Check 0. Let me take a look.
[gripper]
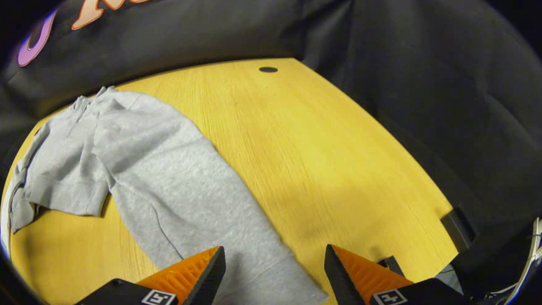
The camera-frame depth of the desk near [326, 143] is 30.3cm.
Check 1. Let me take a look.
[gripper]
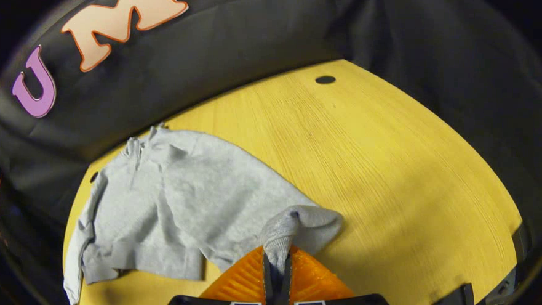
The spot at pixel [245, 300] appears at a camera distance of 6.8cm.
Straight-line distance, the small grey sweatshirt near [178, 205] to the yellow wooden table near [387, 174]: 31.1cm.
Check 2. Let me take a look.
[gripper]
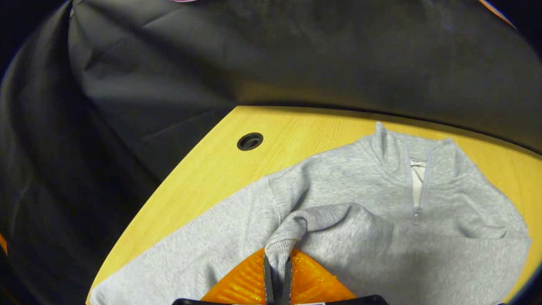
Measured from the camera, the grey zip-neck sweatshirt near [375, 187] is 22.6cm away.
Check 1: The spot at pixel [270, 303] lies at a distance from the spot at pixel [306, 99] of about 43.8cm.
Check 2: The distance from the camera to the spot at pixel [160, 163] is 63.5cm.
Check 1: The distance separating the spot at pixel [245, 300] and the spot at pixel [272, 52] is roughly 61.2cm.
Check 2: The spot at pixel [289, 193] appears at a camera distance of 23.8cm.
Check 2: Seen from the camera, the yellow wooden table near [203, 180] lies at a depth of 33.3cm.
